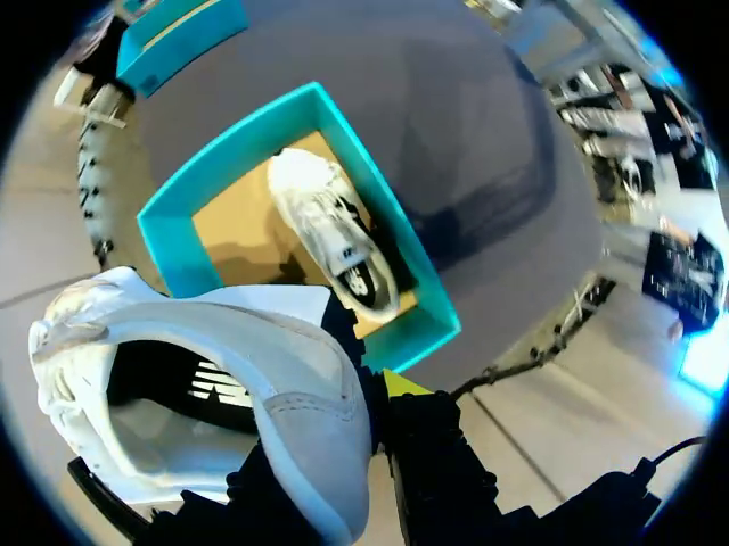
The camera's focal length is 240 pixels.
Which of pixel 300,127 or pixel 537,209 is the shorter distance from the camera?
pixel 300,127
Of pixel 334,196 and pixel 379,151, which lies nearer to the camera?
pixel 334,196
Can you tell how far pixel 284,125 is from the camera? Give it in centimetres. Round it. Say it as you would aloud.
twenty-eight centimetres
